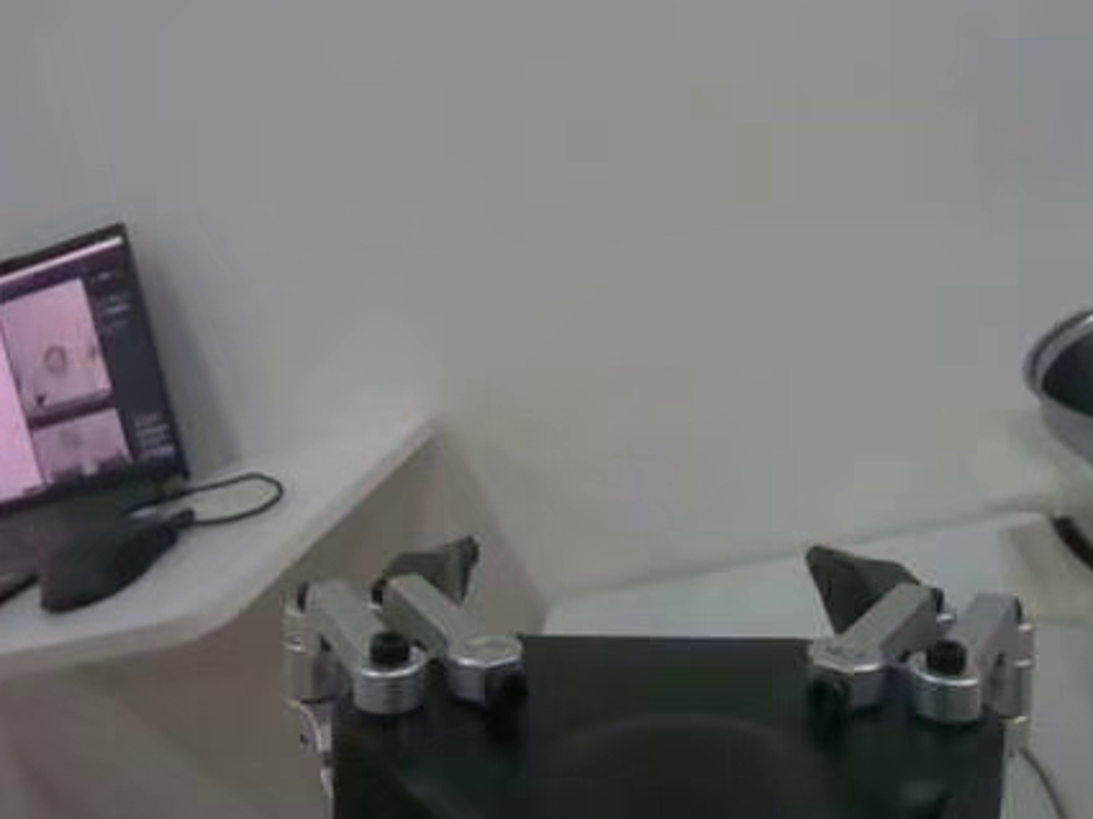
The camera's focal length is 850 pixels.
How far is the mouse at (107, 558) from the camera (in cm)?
59.6
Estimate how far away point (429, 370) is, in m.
0.80
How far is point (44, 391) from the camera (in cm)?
84.3
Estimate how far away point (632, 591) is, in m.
0.79
